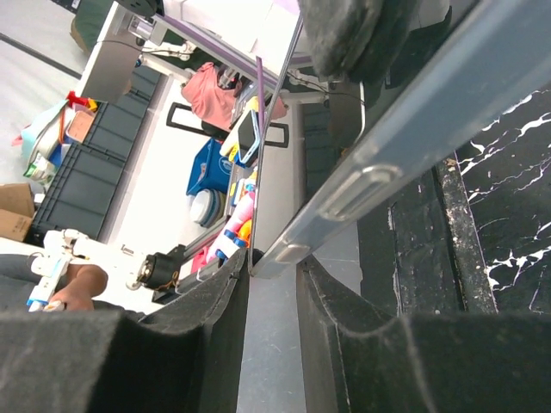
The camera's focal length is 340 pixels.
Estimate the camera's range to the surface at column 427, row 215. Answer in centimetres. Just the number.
39.0

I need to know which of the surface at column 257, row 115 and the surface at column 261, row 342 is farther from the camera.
surface at column 257, row 115

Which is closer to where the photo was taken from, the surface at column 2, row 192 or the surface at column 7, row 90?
surface at column 2, row 192

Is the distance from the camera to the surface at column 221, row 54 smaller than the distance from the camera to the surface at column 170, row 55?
Yes

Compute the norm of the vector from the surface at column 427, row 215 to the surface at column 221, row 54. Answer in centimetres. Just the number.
55.6

